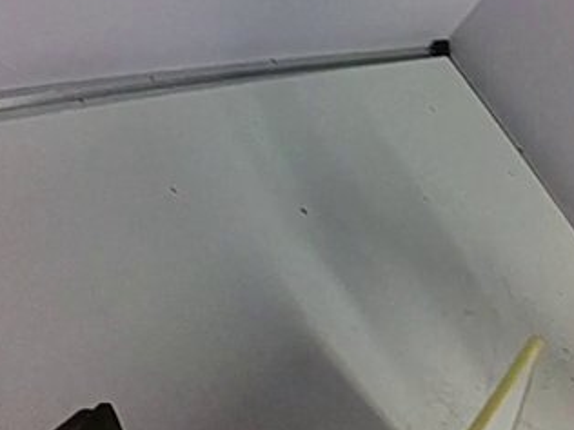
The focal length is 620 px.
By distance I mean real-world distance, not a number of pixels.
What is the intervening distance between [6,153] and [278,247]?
24.2 cm

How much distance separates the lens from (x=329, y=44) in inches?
28.09

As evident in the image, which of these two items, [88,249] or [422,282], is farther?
[422,282]

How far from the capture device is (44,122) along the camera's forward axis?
0.50 m

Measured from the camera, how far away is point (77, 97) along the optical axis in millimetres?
536

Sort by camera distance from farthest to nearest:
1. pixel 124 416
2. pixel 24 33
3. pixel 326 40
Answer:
pixel 326 40 > pixel 24 33 > pixel 124 416

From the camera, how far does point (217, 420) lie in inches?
16.94

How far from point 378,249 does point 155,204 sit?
0.21 meters

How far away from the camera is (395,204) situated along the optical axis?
0.62 meters

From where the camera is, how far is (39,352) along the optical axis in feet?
1.32

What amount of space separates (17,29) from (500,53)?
0.62 meters

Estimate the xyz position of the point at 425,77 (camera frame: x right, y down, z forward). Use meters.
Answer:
(0.177, -0.177, 0.764)

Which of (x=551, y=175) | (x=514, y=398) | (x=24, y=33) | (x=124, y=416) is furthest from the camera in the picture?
(x=551, y=175)

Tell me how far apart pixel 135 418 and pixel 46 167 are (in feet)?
0.68

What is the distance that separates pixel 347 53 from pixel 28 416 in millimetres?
549

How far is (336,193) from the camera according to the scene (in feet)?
1.95

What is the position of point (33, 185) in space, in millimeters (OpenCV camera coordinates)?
(-201, -18, 463)

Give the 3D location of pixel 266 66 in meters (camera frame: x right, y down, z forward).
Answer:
(-0.024, -0.162, 0.666)

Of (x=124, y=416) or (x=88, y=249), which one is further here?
(x=88, y=249)

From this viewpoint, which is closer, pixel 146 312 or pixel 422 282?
pixel 146 312

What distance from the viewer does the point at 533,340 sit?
318 millimetres

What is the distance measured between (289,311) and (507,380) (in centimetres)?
23.6

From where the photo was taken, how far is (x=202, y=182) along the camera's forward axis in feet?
1.76
